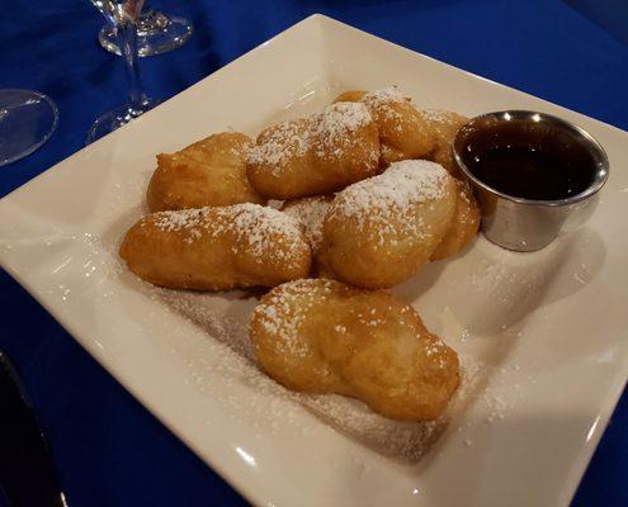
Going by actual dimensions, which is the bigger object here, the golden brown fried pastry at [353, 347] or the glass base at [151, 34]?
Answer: the golden brown fried pastry
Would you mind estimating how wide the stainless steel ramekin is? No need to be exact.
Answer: 6cm
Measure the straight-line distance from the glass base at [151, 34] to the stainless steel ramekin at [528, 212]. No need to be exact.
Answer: 30cm
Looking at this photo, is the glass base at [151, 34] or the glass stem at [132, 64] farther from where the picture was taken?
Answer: the glass base
